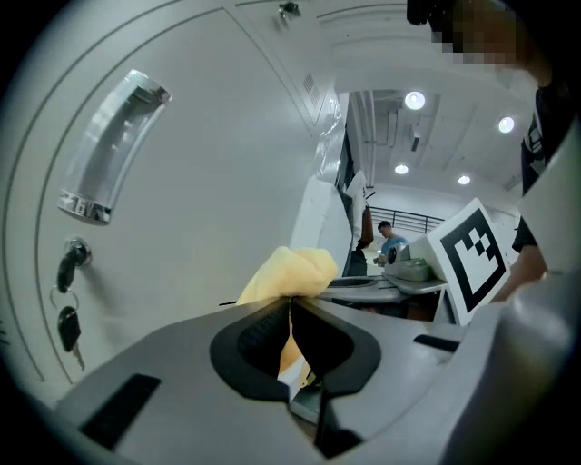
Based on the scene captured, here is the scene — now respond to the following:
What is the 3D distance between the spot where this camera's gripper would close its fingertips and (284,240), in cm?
13.5

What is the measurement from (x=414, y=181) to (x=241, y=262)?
265.58 inches

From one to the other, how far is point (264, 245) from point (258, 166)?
4.28 inches

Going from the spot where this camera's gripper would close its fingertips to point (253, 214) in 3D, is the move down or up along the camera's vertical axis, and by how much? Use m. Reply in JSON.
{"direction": "up", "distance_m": 0.072}

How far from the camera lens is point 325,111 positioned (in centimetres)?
28.4

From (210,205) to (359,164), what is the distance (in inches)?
214.39

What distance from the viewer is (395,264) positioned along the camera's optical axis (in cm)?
11.0

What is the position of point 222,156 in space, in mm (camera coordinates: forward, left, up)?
(116, 65, 71)

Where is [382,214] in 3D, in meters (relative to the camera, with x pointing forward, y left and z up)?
(5.194, -3.976, 0.645)

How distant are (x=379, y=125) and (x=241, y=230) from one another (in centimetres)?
512.6

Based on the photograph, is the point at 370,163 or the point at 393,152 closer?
the point at 393,152

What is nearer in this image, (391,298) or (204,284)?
(391,298)

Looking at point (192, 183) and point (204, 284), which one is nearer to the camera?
point (192, 183)

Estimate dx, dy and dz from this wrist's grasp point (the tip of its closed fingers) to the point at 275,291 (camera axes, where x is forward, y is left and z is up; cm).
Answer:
(-0.5, 1.9, 0.4)

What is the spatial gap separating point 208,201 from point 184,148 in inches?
1.99

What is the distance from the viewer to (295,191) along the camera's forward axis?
238 millimetres

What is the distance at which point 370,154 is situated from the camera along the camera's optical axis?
4.040 m

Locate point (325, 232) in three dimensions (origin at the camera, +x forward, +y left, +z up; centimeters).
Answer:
(25.2, -6.7, -0.6)

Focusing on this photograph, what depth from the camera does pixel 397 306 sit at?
0.247 feet

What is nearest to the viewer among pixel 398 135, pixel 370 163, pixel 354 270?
pixel 354 270

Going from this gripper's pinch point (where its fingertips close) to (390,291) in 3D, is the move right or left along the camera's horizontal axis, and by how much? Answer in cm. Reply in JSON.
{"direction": "right", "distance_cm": 6.4}

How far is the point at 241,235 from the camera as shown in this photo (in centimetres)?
15.9

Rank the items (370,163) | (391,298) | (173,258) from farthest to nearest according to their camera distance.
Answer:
(370,163) > (173,258) > (391,298)

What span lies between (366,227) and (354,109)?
3.644m

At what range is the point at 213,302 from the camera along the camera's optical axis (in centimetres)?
14.0

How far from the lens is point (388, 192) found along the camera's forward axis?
5115 mm

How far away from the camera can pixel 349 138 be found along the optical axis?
3488 mm
